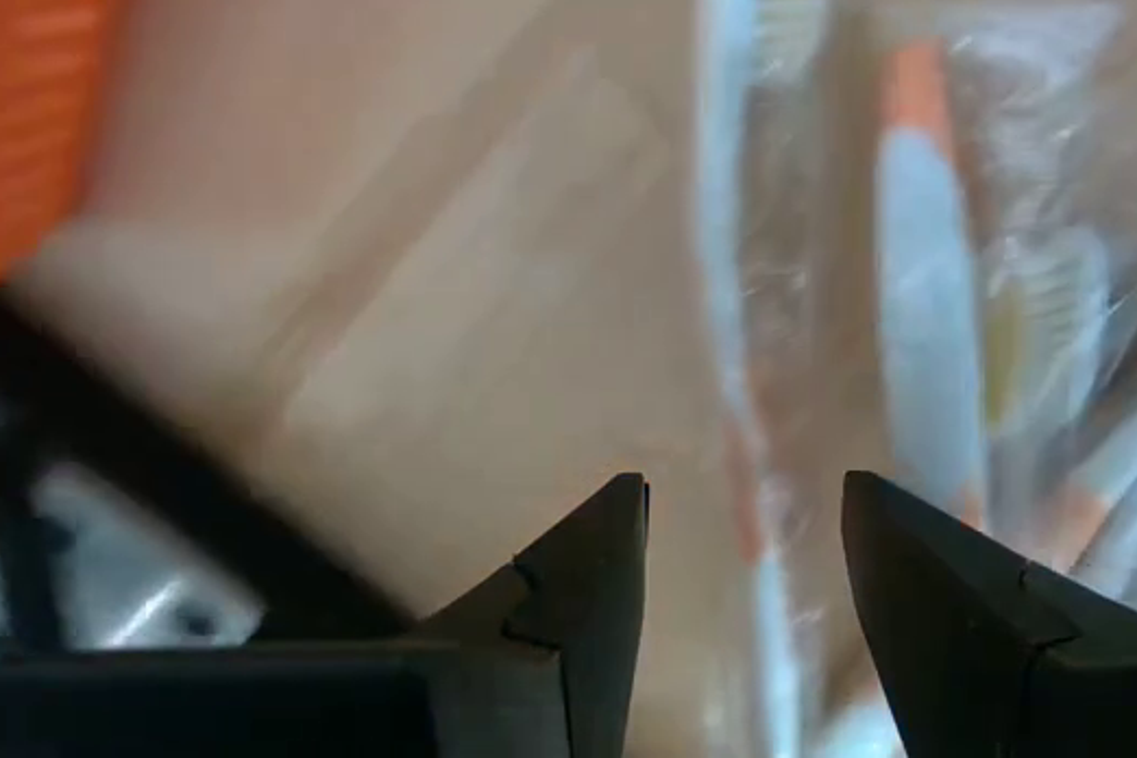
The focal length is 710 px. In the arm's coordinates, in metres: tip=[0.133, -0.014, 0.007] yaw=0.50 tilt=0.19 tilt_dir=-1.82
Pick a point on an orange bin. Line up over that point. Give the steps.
Orange bin: at (46, 16)
Spot straight below the gripper: (745, 427)
Offset right in the picture ≈ -0.102 m
Offset up in the picture ≈ 0.067 m
Picture right, in the arm's axes = (cos(yaw), sin(yaw)) = (cos(0.50), sin(0.50)) = (0.878, 0.479)
Picture up, in the arm's axes = (-sin(yaw), cos(yaw)) = (-0.479, 0.878)
Move = offset right * picture right + offset up * picture up = -0.102 * (0.878, 0.479) + 0.067 * (-0.479, 0.878) = (-0.122, 0.010) m
New position = tip + move = (0.133, -0.014) + (-0.122, 0.010) = (0.011, -0.004) m
Length of the move = sqrt((-0.122)^2 + 0.010^2) = 0.122 m
Lined up already (within 0.02 m)? 0.122 >= 0.02, so no
